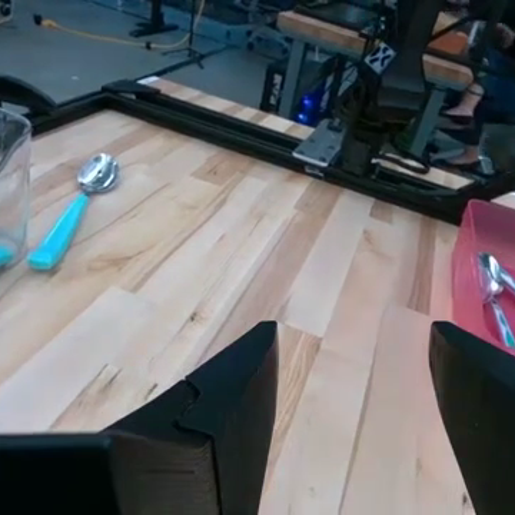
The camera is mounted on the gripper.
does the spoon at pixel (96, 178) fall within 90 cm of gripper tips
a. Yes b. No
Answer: a. Yes
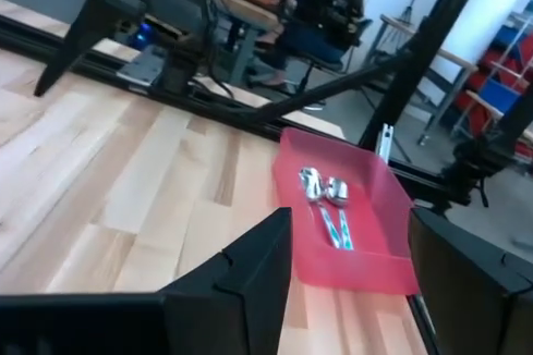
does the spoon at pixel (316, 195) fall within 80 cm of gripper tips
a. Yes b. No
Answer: a. Yes
